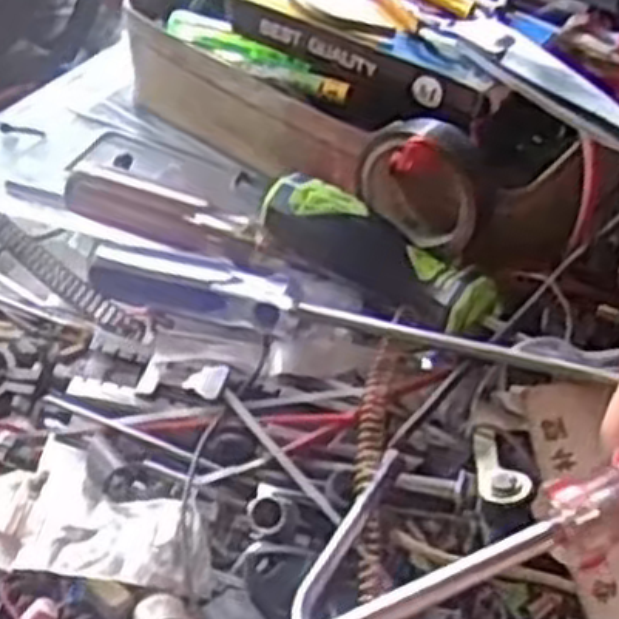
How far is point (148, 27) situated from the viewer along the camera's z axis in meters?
0.557

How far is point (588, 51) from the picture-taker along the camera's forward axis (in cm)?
52.4

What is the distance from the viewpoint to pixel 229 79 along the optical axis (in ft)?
1.750

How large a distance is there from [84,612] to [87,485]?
0.174 feet

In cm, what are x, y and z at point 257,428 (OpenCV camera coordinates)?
(-2.0, 4.5, 43.1)

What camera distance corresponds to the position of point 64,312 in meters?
0.485

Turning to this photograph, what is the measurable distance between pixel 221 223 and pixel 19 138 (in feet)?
0.485

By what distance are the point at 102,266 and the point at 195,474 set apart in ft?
0.337

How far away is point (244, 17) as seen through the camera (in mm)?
535

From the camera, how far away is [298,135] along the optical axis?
0.522m

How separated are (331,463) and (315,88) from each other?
189mm

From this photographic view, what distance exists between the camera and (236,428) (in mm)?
430

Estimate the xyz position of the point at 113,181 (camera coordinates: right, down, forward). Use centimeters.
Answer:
(-8.8, -5.8, 50.2)

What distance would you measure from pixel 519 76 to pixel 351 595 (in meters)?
0.229

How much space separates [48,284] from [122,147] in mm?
99

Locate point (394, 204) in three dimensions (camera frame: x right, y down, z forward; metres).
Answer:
(0.037, -0.047, 0.501)

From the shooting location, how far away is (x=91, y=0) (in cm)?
255.9

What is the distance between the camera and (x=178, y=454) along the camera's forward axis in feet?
1.415
